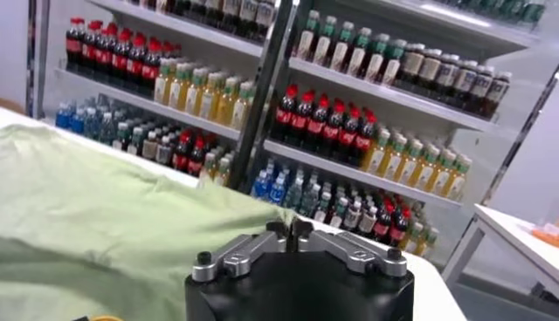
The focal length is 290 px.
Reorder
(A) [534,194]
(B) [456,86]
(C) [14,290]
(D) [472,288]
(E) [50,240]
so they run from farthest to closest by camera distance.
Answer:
1. (D) [472,288]
2. (A) [534,194]
3. (B) [456,86]
4. (E) [50,240]
5. (C) [14,290]

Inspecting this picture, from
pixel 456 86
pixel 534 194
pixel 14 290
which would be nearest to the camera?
pixel 14 290

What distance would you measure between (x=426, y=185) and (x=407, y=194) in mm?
92

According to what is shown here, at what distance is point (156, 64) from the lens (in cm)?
124.7

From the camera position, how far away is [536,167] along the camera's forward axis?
1.699 meters

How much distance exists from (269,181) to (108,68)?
2.876 feet

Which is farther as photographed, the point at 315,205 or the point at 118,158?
the point at 315,205

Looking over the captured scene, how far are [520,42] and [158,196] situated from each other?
1.368 meters

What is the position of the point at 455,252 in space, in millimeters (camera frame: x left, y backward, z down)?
(-680, -1116, 356)

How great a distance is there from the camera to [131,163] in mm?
509

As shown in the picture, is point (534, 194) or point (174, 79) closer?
point (174, 79)

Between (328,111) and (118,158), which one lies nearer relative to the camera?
(118,158)

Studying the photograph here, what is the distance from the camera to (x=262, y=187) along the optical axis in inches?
50.85

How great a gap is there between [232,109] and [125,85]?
0.502 metres

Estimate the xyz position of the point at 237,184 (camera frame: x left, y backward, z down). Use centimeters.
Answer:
(20.1, -126.6, 10.0)

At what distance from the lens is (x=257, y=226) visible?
45.3 cm

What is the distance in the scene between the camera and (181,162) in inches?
51.72

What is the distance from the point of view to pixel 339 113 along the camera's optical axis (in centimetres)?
122.5

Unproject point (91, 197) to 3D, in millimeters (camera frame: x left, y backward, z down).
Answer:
(270, -401, 50)

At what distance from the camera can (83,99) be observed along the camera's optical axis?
1.433 metres

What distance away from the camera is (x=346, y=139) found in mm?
1226

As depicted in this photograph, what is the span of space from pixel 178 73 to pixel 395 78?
0.926m

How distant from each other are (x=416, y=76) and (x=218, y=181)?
963 millimetres
